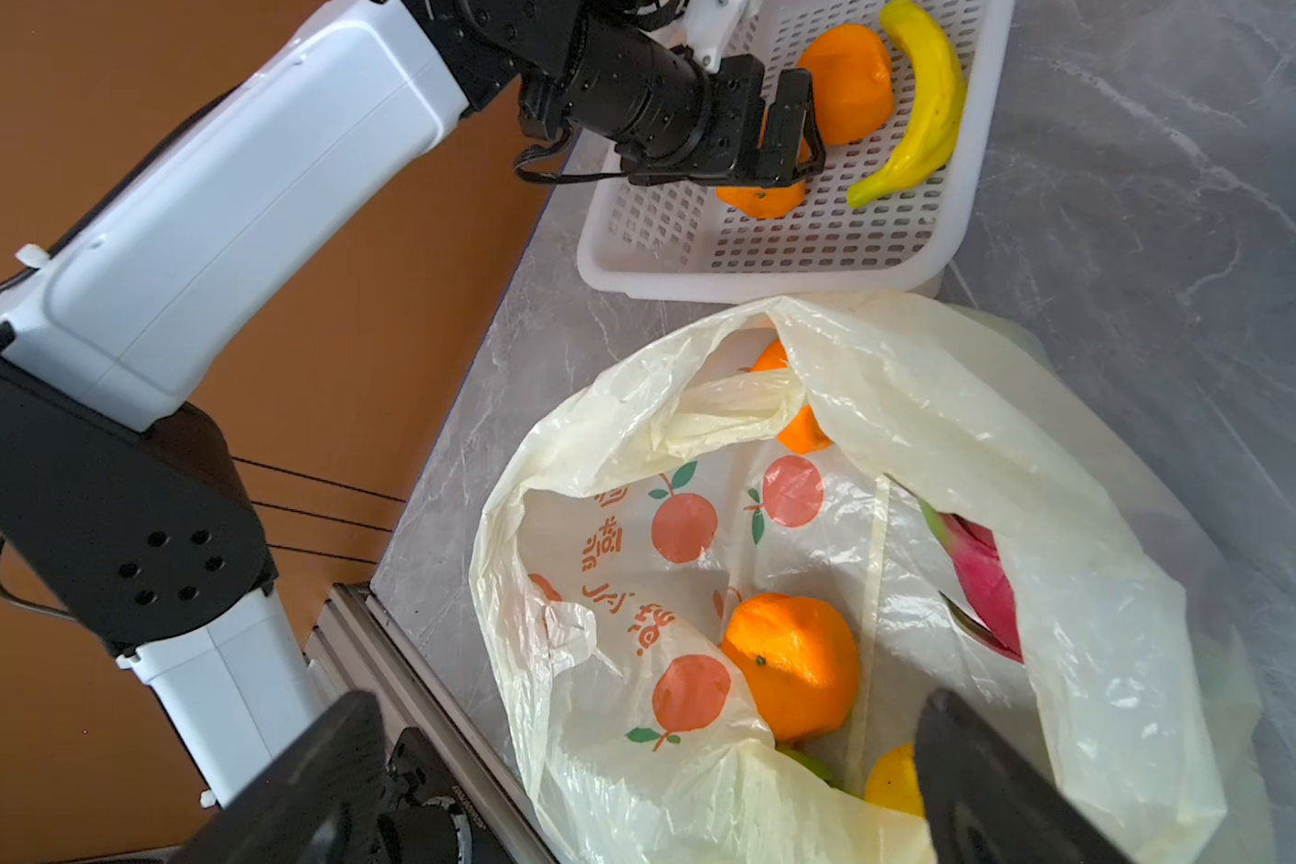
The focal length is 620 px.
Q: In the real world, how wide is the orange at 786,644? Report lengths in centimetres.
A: 6.2 centimetres
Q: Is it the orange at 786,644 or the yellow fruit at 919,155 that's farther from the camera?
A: the yellow fruit
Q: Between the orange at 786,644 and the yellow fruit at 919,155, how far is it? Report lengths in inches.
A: 11.7 inches
